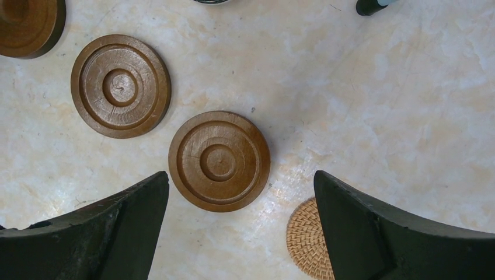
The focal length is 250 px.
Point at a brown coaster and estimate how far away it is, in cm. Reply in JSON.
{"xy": [219, 154], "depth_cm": 27.1}
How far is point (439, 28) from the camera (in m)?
0.240
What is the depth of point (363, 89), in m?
0.254
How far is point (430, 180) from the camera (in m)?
0.260
